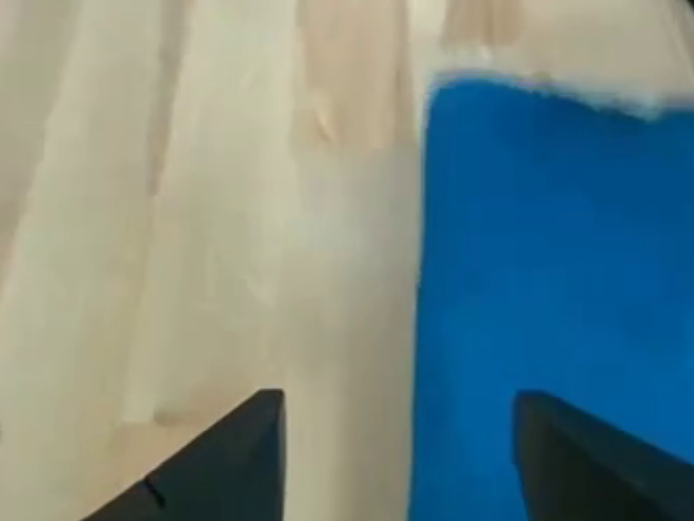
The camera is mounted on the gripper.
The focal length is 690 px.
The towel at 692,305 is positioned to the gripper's right.
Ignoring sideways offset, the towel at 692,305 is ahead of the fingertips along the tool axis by 79 millimeters.
